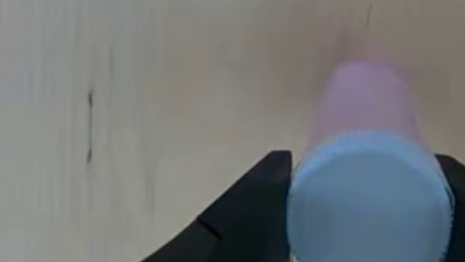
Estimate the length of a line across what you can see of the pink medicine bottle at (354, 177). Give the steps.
True size ~ 2.3 cm
Edges: (292, 177), (444, 177)
Apparent size = 444 - 292 = 152 px
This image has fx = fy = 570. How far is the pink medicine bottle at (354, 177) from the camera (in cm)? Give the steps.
Depth = focal length * true size / apparent size = 570 * 2.3 / 152 = 8.6 cm
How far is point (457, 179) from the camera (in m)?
0.091
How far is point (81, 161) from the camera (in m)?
0.160
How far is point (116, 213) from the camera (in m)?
0.164
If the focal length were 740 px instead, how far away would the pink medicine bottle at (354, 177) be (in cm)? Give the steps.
Depth = focal length * true size / apparent size = 740 * 2.3 / 152 = 11.2 cm
